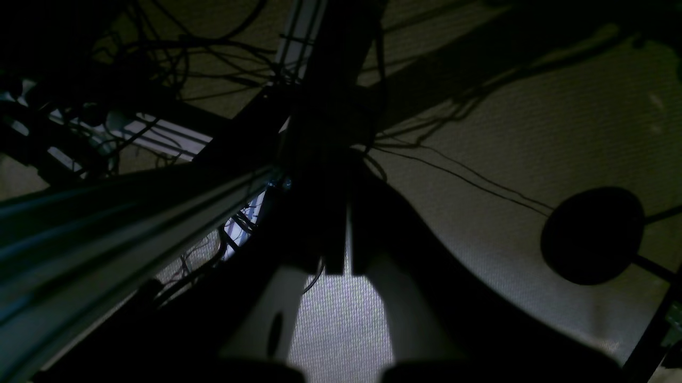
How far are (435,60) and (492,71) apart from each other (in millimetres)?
78

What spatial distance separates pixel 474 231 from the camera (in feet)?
1.408

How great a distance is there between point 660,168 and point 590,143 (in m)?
0.122

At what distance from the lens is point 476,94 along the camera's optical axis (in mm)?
389

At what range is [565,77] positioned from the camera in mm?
387

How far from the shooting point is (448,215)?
423mm

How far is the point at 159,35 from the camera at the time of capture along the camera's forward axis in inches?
14.46

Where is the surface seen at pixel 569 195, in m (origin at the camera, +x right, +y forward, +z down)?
(0.331, 0.422, 0.005)

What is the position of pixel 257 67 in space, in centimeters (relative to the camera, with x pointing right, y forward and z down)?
(-11.0, 38.0, -16.2)

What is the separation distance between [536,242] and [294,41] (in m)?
0.447

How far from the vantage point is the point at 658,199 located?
429 mm

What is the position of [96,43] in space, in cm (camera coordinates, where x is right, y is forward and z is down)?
(-31.1, 36.6, -18.8)

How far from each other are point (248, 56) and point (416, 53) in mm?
218

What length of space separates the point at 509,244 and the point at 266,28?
45.5 centimetres

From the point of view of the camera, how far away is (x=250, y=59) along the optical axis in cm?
37.8

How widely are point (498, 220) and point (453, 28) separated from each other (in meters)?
0.271

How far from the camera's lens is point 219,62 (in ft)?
1.240

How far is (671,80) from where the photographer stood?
392 millimetres
